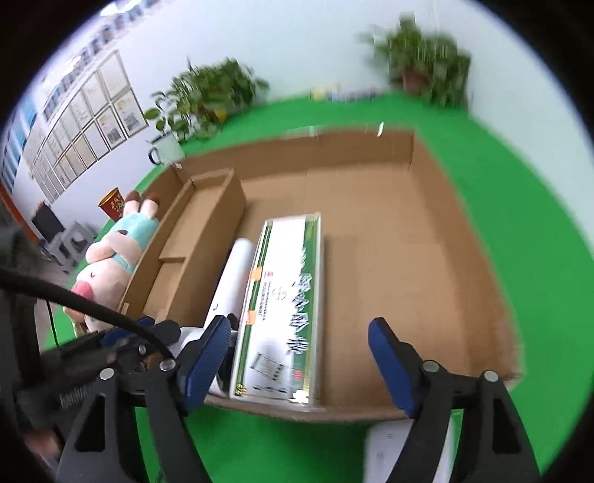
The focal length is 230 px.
Query: Tell which is farther away: the cardboard tray at (460, 208) or the white roll at (234, 271).
Options: the cardboard tray | the white roll
Result: the white roll
Query: Tell which is farther away: the green-and-white box at (286, 297) or pixel (381, 91).
Options: pixel (381, 91) | the green-and-white box at (286, 297)
Result: pixel (381, 91)
Query: Tell which is farther away: pixel (296, 266) or pixel (282, 145).
Options: pixel (282, 145) | pixel (296, 266)
Result: pixel (282, 145)
Query: Tell which is farther away: pixel (116, 295) or pixel (345, 402).
Options: pixel (345, 402) | pixel (116, 295)
Result: pixel (116, 295)
